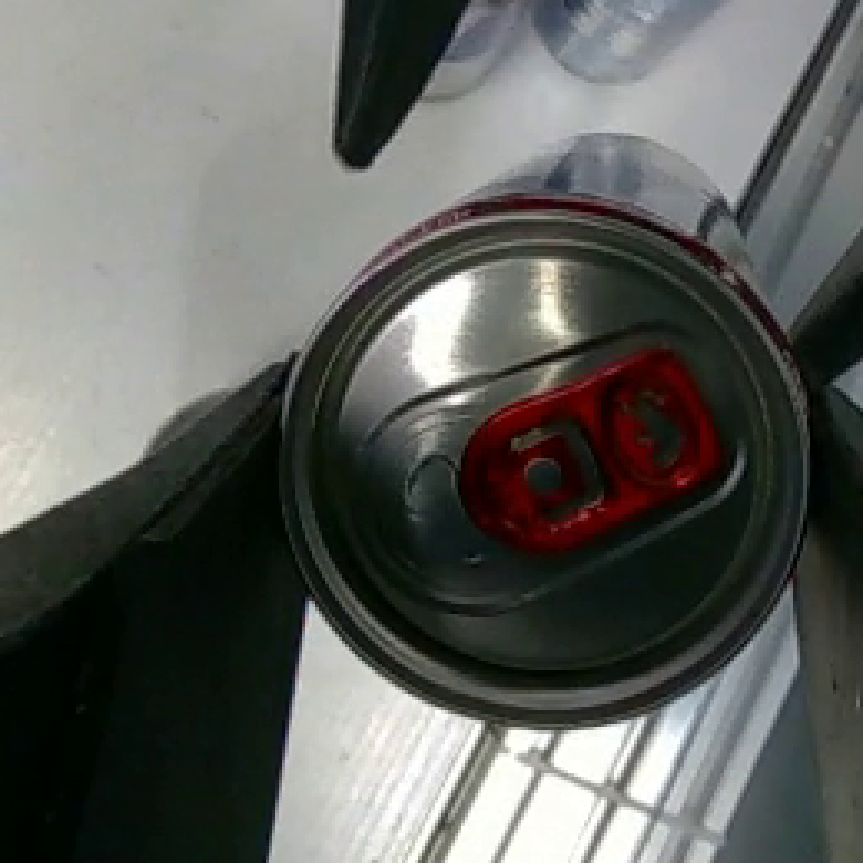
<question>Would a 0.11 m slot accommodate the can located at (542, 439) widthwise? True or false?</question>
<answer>True.</answer>
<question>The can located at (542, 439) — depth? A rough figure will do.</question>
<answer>The can located at (542, 439) sits about 5 in away.</answer>
